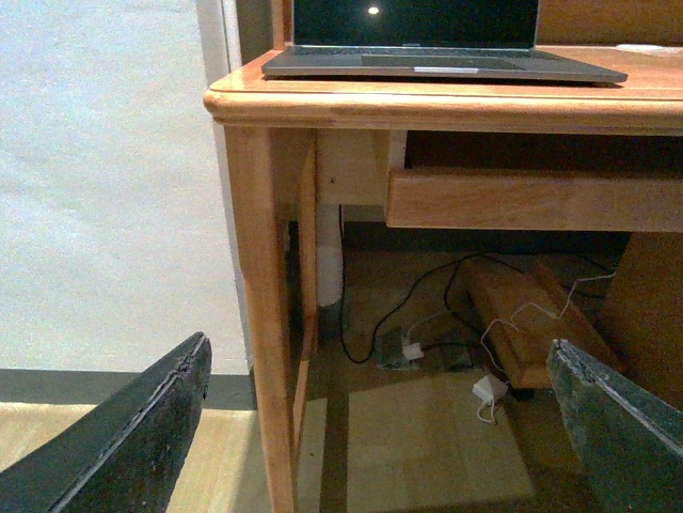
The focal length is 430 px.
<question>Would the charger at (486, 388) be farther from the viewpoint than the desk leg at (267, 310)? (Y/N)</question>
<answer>Y</answer>
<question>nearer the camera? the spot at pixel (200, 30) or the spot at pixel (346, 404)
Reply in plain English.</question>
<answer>It looks like the spot at pixel (200, 30) is nearer.</answer>
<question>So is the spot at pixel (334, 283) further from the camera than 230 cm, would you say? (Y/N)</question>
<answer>N</answer>
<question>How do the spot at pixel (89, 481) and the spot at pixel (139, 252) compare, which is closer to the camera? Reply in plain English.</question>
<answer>The spot at pixel (89, 481) is nearer.</answer>
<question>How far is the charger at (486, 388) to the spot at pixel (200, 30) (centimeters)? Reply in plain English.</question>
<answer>That's roughly 90.4 cm.</answer>
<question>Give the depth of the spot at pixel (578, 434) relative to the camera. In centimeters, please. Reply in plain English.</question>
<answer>Close to 8.9 cm.</answer>
